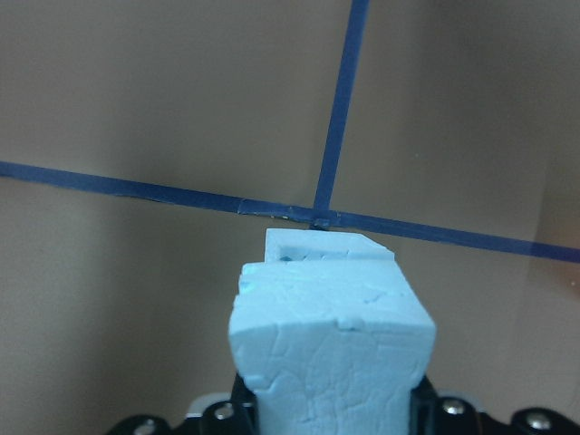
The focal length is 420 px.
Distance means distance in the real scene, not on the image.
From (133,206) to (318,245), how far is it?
4.53 inches

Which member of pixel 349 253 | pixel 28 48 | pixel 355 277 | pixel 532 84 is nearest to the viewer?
pixel 355 277

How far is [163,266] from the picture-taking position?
0.26 metres

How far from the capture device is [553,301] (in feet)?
0.97

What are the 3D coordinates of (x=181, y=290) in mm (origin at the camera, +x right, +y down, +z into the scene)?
(-68, 44, 259)

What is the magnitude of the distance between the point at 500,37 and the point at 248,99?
0.17 meters

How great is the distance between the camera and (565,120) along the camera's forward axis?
279 millimetres

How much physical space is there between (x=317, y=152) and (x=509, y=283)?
0.16 m

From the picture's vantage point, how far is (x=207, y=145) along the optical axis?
0.25 metres

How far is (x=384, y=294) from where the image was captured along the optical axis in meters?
0.13

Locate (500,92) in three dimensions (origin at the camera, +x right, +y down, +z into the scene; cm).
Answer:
(13.4, -8.2, 27.1)

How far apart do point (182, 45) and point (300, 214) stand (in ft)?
0.39

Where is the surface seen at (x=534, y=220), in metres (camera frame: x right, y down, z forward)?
(0.164, 0.001, 0.285)

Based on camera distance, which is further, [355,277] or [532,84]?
[532,84]

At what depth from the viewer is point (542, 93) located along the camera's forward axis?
27.5cm

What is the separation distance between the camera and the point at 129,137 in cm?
24.4

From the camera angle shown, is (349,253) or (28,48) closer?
(349,253)

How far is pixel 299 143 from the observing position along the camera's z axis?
25.7 centimetres

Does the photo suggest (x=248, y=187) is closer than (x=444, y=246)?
Yes

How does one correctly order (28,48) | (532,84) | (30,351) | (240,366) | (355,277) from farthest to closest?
(532,84) > (30,351) > (28,48) > (355,277) > (240,366)

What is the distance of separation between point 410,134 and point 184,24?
15.0 cm

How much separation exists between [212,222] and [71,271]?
0.09 m

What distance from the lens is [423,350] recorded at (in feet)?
0.40
